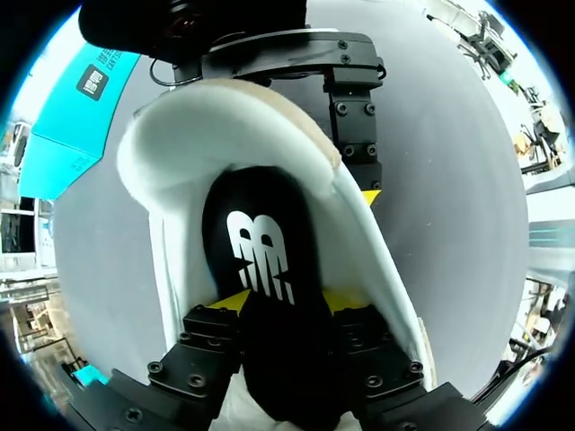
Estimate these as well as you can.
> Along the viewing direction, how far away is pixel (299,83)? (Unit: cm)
approx. 14.4 cm
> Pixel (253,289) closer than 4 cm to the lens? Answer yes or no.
no
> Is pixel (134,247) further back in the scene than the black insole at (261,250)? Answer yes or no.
yes
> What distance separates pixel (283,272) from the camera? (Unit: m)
approx. 0.100 m
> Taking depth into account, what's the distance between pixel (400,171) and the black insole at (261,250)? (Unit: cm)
approx. 12.5 cm
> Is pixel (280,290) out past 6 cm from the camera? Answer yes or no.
yes
